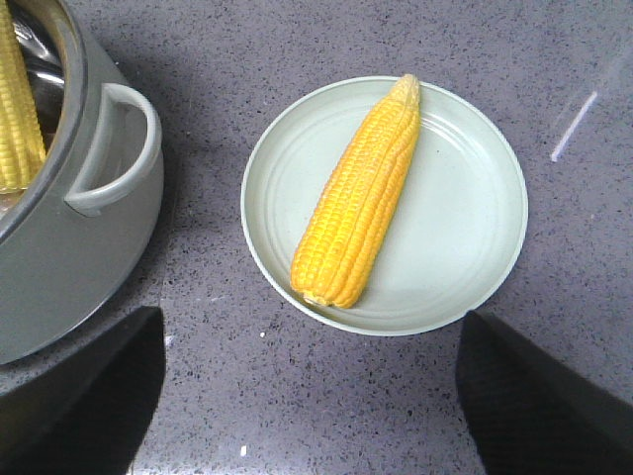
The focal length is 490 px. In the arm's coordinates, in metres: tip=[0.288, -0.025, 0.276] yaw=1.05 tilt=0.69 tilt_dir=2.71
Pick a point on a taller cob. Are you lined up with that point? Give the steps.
Taller cob: pixel (343, 237)
Spot straight below the gripper: (334, 374)
Error right in the picture ≈ 0.007 m
Error up in the picture ≈ 0.080 m
Picture right, in the arm's axes = (cos(yaw), sin(yaw)) = (cos(1.05), sin(1.05)) = (0.498, 0.867)
Picture up, in the arm's axes = (-sin(yaw), cos(yaw)) = (-0.867, 0.498)
Move = error right * picture right + error up * picture up = 0.007 * (0.498, 0.867) + 0.080 * (-0.867, 0.498) = (-0.066, 0.046) m
New position = tip + move = (0.288, -0.025) + (-0.066, 0.046) = (0.222, 0.021) m
Distance to move = sqrt((-0.066)^2 + 0.046^2) = 0.080 m
Lined up (within 0.02 m)? 0.080 >= 0.02, so no
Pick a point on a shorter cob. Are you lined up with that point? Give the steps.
Shorter cob: pixel (23, 153)
Spot straight below the gripper: (334, 374)
Error right in the picture ≈ -0.185 m
Error up in the picture ≈ 0.123 m
Picture right, in the arm's axes = (cos(yaw), sin(yaw)) = (cos(1.05), sin(1.05)) = (0.498, 0.867)
Picture up, in the arm's axes = (-sin(yaw), cos(yaw)) = (-0.867, 0.498)
Move = error right * picture right + error up * picture up = -0.185 * (0.498, 0.867) + 0.123 * (-0.867, 0.498) = (-0.199, -0.099) m
New position = tip + move = (0.288, -0.025) + (-0.199, -0.099) = (0.089, -0.124) m
Distance to move = sqrt((-0.199)^2 + (-0.099)^2) = 0.222 m
Lined up (within 0.02 m)? 0.222 >= 0.02, so no
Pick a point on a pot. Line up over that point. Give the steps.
Pot: pixel (75, 235)
Spot straight below the gripper: (334, 374)
Error right in the picture ≈ -0.136 m
Error up in the picture ≈ 0.068 m
Picture right, in the arm's axes = (cos(yaw), sin(yaw)) = (cos(1.05), sin(1.05)) = (0.498, 0.867)
Picture up, in the arm's axes = (-sin(yaw), cos(yaw)) = (-0.867, 0.498)
Move = error right * picture right + error up * picture up = -0.136 * (0.498, 0.867) + 0.068 * (-0.867, 0.498) = (-0.127, -0.084) m
New position = tip + move = (0.288, -0.025) + (-0.127, -0.084) = (0.161, -0.109) m
Distance to move = sqrt((-0.127)^2 + (-0.084)^2) = 0.152 m
Lined up to begin with (within 0.02 m)? 0.152 >= 0.02, so no
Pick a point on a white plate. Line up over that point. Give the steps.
White plate: pixel (456, 233)
Spot straight below the gripper: (334, 374)
Error right in the picture ≈ 0.087 m
Error up in the picture ≈ 0.096 m
Picture right, in the arm's axes = (cos(yaw), sin(yaw)) = (cos(1.05), sin(1.05)) = (0.498, 0.867)
Picture up, in the arm's axes = (-sin(yaw), cos(yaw)) = (-0.867, 0.498)
Move = error right * picture right + error up * picture up = 0.087 * (0.498, 0.867) + 0.096 * (-0.867, 0.498) = (-0.040, 0.123) m
New position = tip + move = (0.288, -0.025) + (-0.040, 0.123) = (0.248, 0.098) m
Distance to move = sqrt((-0.040)^2 + 0.123^2) = 0.129 m
Lined up to begin with (within 0.02 m)? 0.129 >= 0.02, so no
